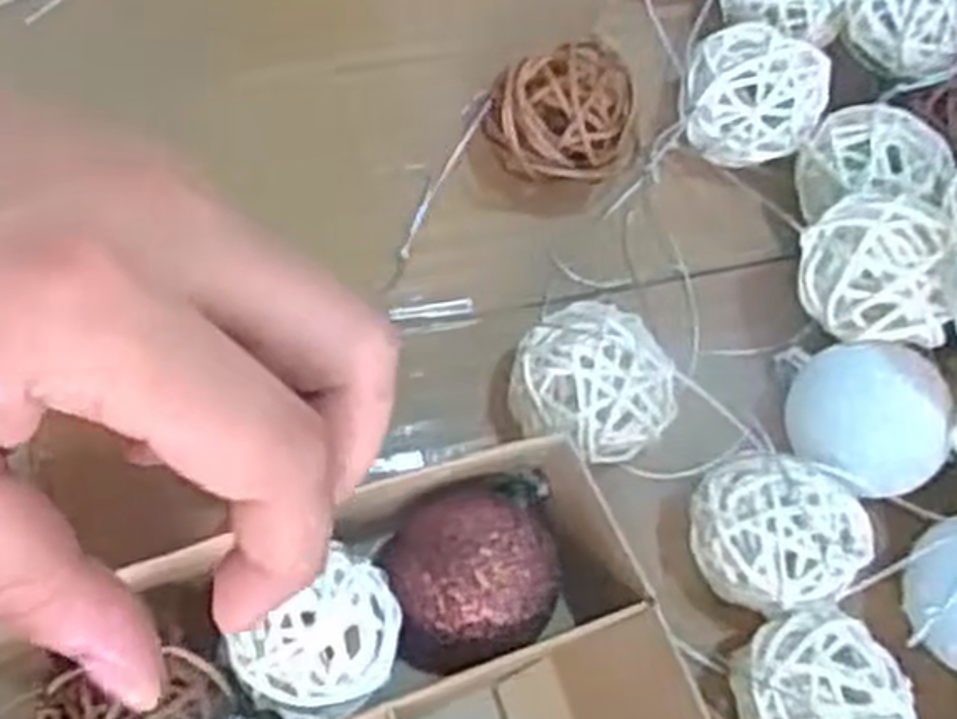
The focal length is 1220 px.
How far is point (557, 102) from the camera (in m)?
0.322
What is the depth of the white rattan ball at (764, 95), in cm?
34.5
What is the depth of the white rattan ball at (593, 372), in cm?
30.7
